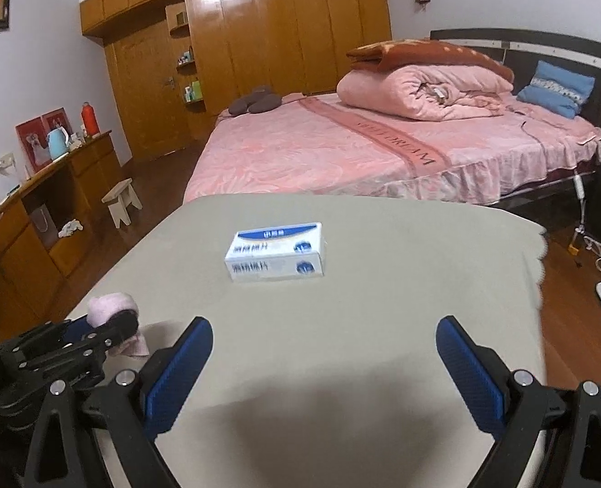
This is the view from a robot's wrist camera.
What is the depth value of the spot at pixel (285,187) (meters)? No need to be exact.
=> Close to 0.63 m.
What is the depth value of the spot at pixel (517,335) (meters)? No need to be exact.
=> Close to 0.18 m.
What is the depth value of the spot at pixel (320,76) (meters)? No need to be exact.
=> Close to 2.75 m.
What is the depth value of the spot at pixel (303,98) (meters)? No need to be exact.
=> Close to 1.78 m.
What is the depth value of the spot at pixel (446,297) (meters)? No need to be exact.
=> Close to 0.23 m.
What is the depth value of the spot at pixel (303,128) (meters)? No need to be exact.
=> Close to 1.04 m.
